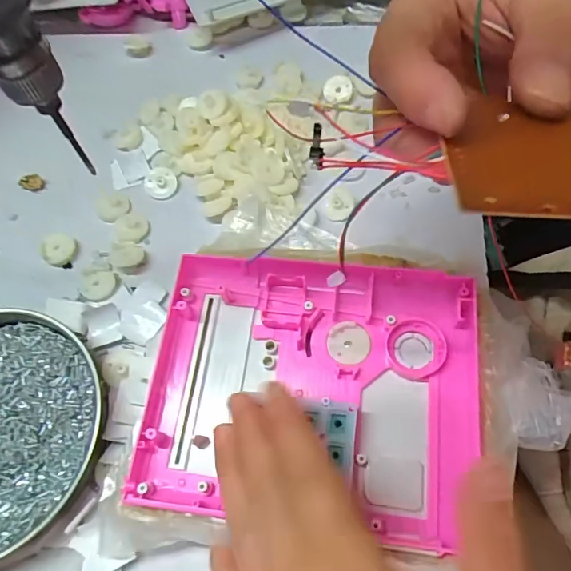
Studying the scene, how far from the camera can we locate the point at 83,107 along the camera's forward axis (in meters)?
0.442

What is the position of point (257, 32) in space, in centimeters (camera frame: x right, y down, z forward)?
(-2.5, -22.7, 43.3)

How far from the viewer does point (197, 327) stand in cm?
27.2

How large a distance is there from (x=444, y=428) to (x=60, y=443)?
20.6 cm

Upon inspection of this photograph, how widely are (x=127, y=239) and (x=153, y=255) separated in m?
0.021

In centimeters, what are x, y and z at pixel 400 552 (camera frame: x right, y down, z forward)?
(5.0, 11.6, 20.9)

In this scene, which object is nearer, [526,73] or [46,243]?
[526,73]

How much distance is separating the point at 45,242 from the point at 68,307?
0.058 metres

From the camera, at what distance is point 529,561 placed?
0.950ft

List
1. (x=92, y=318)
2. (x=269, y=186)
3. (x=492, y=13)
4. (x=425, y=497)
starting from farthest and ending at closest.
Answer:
1. (x=269, y=186)
2. (x=92, y=318)
3. (x=425, y=497)
4. (x=492, y=13)

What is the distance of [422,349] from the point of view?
260 millimetres

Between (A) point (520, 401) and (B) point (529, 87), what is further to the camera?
(A) point (520, 401)

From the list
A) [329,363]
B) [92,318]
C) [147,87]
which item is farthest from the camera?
[147,87]

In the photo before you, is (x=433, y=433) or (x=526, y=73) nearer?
(x=526, y=73)

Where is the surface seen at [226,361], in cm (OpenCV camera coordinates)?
(-3.2, 4.2, 26.5)

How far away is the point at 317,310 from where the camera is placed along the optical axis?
267 millimetres

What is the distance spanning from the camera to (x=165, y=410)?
0.833 ft

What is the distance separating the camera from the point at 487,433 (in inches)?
9.10

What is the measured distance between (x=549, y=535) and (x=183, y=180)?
0.338 metres

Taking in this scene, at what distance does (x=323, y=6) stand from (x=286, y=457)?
40.1cm

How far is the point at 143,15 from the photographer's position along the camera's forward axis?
44.4cm

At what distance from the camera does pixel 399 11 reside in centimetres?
16.8
